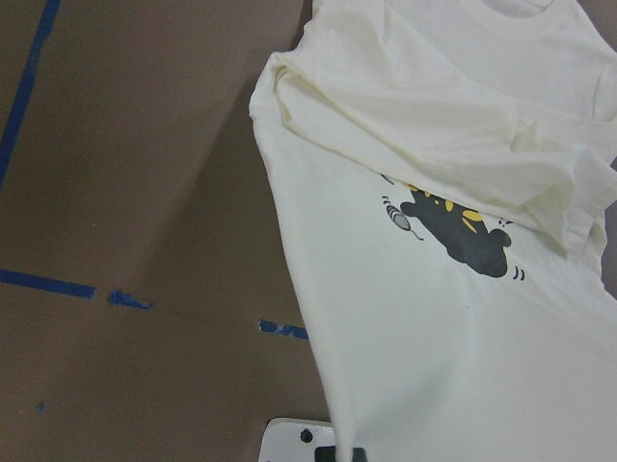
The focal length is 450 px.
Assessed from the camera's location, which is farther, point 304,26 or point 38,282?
point 304,26

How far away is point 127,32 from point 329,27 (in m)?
0.176

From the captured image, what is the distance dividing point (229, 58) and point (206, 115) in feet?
0.192

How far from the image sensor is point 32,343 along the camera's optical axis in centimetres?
35.0

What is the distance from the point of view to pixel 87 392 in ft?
1.192

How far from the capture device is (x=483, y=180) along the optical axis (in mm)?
455

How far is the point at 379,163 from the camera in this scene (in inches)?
16.93

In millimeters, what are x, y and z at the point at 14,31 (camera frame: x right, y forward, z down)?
(-233, 353, -161)

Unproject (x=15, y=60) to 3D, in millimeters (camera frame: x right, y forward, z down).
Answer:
(-232, 353, -138)

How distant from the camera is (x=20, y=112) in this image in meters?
0.353

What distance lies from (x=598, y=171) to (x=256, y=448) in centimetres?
41.6

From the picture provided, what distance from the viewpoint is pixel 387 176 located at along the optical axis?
431 mm

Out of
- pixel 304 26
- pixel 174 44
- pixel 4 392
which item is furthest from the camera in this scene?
pixel 304 26

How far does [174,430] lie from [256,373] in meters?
0.083

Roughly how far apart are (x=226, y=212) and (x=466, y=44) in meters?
0.300

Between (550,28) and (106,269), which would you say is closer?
(106,269)

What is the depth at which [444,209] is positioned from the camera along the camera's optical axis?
1.451ft

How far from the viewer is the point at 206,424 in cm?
39.4

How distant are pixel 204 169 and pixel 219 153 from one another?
20 mm

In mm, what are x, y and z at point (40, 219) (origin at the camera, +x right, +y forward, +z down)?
(-212, 354, -11)

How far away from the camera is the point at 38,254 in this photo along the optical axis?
35.2 cm

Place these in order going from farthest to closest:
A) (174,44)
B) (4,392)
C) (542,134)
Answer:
(542,134) → (174,44) → (4,392)

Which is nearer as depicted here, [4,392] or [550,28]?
[4,392]
